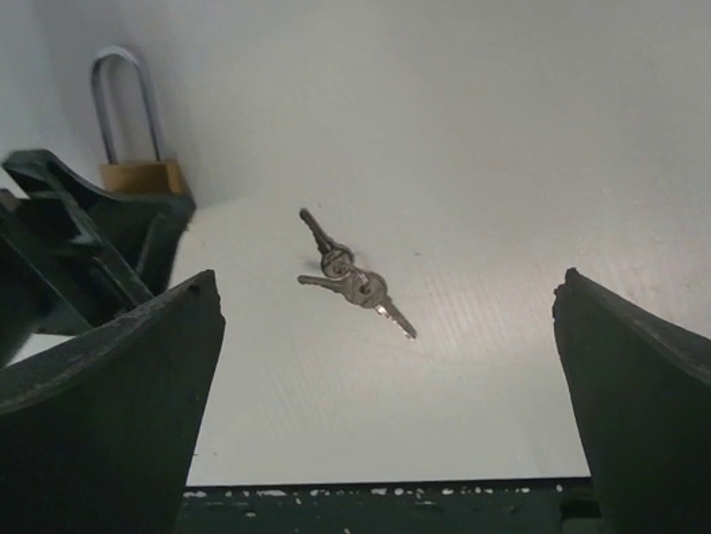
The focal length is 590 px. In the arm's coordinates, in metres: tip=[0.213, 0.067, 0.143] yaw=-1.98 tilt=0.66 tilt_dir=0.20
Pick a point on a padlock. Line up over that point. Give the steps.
Padlock: pixel (133, 178)
Going straight down, the gripper lands at: (513, 154)
Offset right in the image ≈ -0.227 m
Offset up in the image ≈ -0.037 m
Image right, in the arm's axes = (cos(yaw), sin(yaw)) = (cos(-1.98), sin(-1.98)) = (-0.398, -0.917)
Image up, in the arm's axes = (-sin(yaw), cos(yaw)) = (0.917, -0.398)
Move = offset right × image right + offset up × image up = -0.227 × (-0.398, -0.917) + (-0.037) × (0.917, -0.398) = (0.056, 0.223) m
Goal = tip + move = (0.213, 0.067) + (0.056, 0.223) = (0.269, 0.290) m
Distance to move = √(0.056² + 0.223²) = 0.230 m
Already lined up (within 0.02 m)? 0.230 ≥ 0.02, so no
